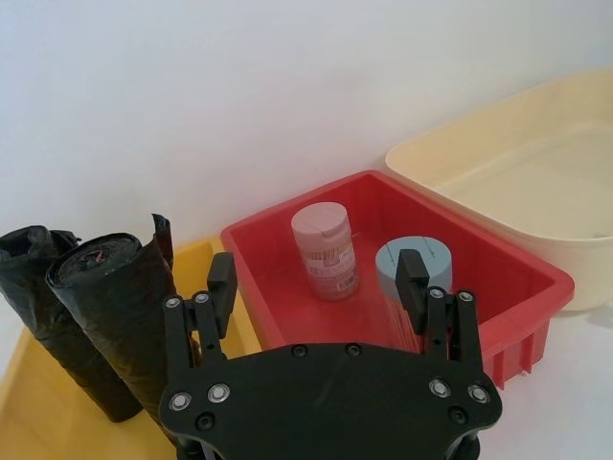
Input: Where in the image can you see any garbage bag?
Output: <38, 297>
Input: Can you see a blue-lidded jar?
Output: yes
Input: does the pink-lidded jar sit further than 10cm away from the lens
Output: yes
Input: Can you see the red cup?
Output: no
